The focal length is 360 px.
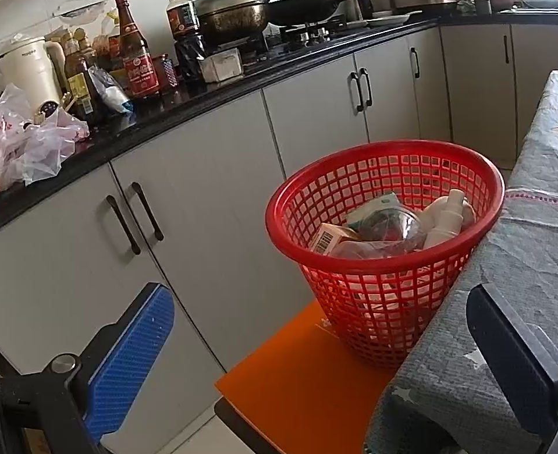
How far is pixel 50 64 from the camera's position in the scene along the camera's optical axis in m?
0.664

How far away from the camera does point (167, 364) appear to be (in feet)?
2.565

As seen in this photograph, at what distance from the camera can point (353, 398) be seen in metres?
0.324

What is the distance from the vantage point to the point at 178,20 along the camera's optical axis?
75.5cm

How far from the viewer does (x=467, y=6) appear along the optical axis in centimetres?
127.0

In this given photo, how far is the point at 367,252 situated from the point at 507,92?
154.8 cm

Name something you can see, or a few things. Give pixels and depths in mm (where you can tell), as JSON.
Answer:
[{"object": "orange stool", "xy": [299, 384], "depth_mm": 356}, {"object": "black counter", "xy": [207, 92], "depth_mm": 699}, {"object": "red mesh basket", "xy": [386, 237]}]

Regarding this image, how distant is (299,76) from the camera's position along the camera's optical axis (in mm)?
860

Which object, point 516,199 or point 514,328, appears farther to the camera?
point 516,199

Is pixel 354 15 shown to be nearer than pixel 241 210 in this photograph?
No

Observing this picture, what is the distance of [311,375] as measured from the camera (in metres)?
0.361

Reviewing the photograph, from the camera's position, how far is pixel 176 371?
0.801 metres

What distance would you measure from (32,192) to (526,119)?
1.810 m

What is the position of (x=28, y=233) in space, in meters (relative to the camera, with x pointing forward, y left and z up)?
(0.508, 0.436, -0.026)

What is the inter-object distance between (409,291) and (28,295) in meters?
0.625

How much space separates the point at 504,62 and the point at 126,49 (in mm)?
1507

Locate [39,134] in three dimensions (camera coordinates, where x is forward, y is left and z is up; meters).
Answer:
(0.482, 0.403, 0.136)

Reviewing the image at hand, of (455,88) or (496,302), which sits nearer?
(496,302)
